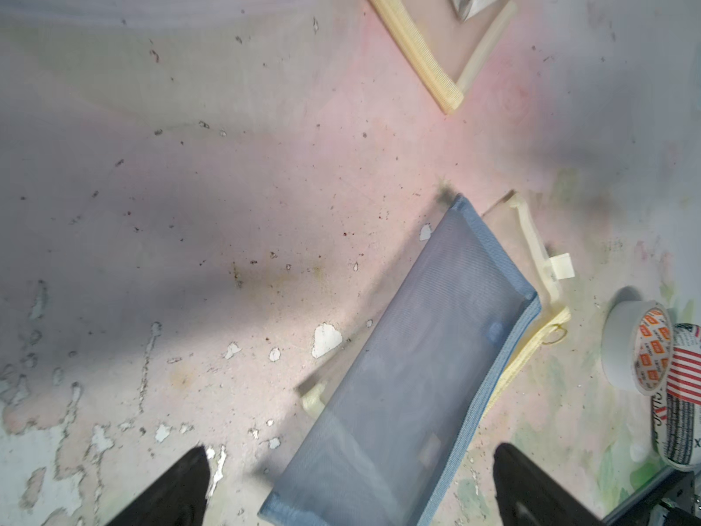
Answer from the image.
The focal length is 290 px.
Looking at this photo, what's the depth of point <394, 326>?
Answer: 20.2 centimetres.
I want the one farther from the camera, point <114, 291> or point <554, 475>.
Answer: Point <554, 475>.
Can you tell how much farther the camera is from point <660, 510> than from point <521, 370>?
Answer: 7.9 centimetres.
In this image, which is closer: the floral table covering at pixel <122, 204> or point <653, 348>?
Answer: The floral table covering at pixel <122, 204>.
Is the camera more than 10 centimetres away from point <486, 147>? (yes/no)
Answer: Yes.
